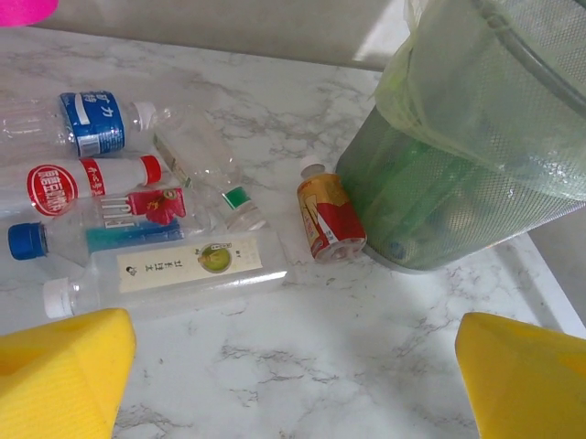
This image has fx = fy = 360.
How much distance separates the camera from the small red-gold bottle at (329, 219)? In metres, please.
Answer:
0.398 metres.
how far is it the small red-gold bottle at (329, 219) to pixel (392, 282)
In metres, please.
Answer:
~0.133 metres
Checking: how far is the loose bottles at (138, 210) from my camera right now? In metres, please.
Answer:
Roughly 0.326 metres.
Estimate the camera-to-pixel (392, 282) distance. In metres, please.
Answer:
0.458 metres.
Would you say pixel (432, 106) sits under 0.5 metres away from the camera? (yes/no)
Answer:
Yes.
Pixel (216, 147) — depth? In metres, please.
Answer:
It's 0.391 metres away.
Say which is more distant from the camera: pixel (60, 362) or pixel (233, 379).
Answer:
Pixel (233, 379) is the farther one.
